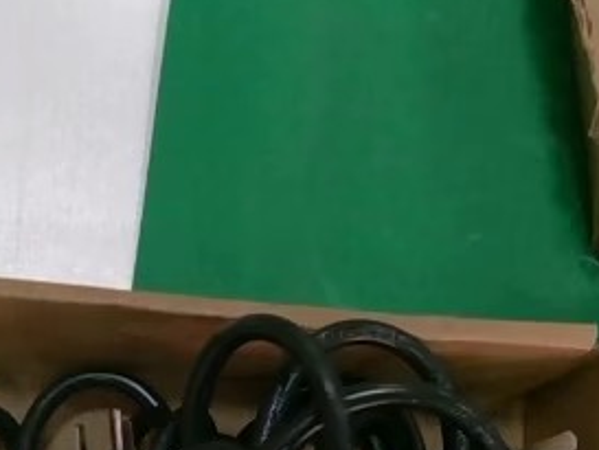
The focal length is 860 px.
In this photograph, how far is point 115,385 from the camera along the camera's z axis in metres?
0.248

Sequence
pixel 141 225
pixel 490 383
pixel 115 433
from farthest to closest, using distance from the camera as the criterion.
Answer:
pixel 141 225 > pixel 490 383 > pixel 115 433

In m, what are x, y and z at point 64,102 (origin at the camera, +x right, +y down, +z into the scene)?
(-0.087, -0.045, 0.313)

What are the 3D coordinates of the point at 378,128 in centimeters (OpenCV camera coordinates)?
(2.8, -3.5, 32.5)

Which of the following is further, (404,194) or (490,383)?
(404,194)

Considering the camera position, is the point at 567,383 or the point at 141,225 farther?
the point at 141,225

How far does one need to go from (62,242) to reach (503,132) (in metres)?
0.168

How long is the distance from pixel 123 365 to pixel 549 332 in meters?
0.121

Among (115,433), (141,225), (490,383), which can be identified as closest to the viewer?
(115,433)

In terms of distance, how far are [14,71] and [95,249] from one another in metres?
0.080

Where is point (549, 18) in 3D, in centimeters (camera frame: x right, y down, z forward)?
(9.8, -8.2, 36.3)

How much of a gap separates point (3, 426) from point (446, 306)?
0.150m

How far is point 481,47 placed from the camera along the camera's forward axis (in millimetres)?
351

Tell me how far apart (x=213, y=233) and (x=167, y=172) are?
0.097 feet

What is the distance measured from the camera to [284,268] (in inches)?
11.50

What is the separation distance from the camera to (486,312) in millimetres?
299

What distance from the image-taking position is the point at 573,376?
0.262 m

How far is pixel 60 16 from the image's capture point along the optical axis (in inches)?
12.95

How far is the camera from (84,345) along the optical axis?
0.239 meters

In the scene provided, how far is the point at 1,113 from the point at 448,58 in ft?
0.563

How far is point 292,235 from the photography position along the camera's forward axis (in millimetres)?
298

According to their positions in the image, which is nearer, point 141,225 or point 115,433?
point 115,433

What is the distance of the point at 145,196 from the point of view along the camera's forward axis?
0.299 m
